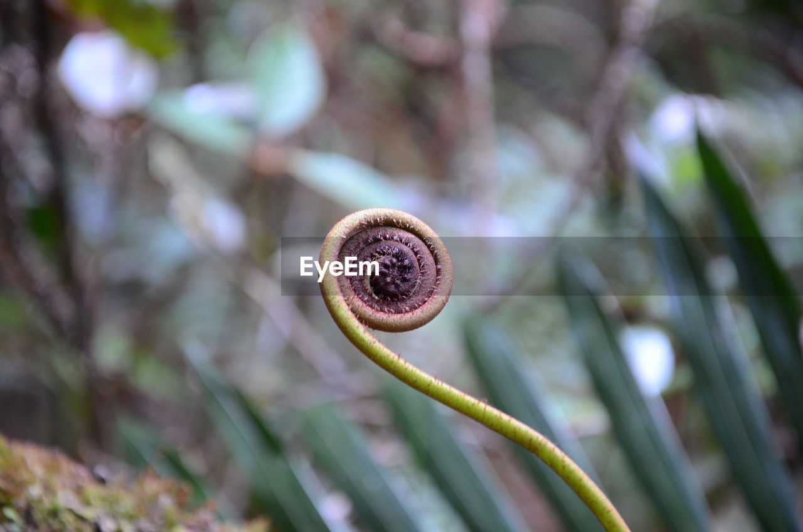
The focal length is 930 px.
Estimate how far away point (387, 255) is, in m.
0.238
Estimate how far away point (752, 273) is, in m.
0.347
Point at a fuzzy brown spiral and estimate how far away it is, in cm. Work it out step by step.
Location: (399, 268)
Opposite edges: (346, 216), (433, 317)
Span in pixels = √((433 - 346)² + (317 - 216)²) = 133 px
Real span ≈ 3.4 cm
Depth = focal length × real span / span in pixels = 930 × 3.4 / 133 = 23.8 cm
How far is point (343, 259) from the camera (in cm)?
23.6
